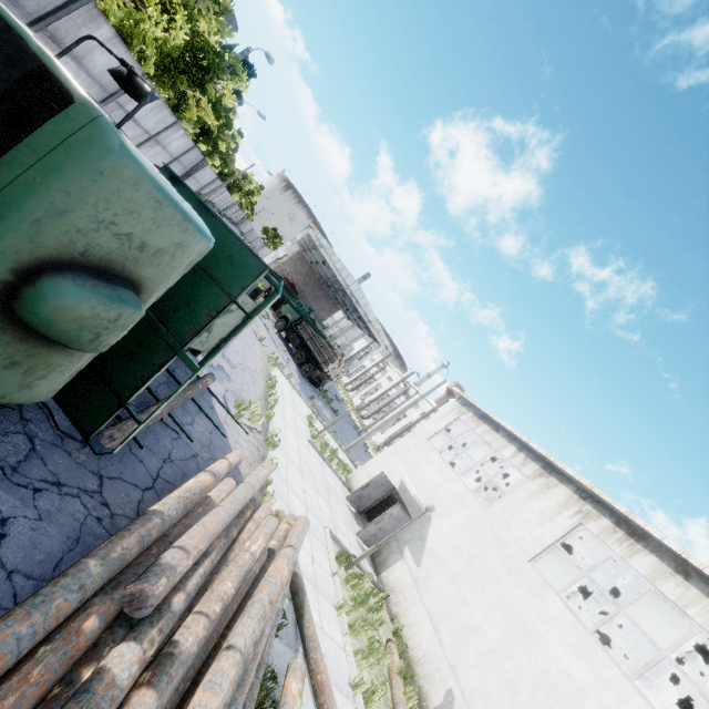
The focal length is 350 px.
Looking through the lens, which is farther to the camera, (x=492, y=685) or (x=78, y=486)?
(x=492, y=685)

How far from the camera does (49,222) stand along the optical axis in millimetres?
2713

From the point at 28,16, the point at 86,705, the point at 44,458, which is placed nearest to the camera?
the point at 86,705

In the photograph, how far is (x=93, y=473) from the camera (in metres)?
4.94

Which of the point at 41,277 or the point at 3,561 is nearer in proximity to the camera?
the point at 41,277

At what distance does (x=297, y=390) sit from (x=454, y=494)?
1194cm

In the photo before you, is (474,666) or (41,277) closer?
(41,277)

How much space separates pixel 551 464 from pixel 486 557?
4.30 metres

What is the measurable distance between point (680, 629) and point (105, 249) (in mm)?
21927

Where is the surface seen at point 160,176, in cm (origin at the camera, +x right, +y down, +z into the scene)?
(-180, -164, 328)

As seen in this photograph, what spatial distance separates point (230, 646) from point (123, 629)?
3.67 feet

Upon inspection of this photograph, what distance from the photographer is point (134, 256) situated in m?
3.45

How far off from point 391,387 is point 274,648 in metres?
59.4

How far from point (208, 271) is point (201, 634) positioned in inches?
167

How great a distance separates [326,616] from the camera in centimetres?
830

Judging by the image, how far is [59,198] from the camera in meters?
2.66

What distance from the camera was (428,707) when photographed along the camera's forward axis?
9594mm

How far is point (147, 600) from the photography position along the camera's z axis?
335cm

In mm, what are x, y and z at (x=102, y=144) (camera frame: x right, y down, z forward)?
(-1890, -1574, 2658)

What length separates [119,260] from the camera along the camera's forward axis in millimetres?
3355

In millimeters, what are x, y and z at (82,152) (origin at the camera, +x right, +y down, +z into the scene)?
(-2012, -1496, 2623)

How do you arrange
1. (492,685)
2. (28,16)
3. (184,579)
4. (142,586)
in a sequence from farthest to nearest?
(492,685)
(28,16)
(184,579)
(142,586)

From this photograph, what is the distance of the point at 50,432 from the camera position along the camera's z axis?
4.73 metres
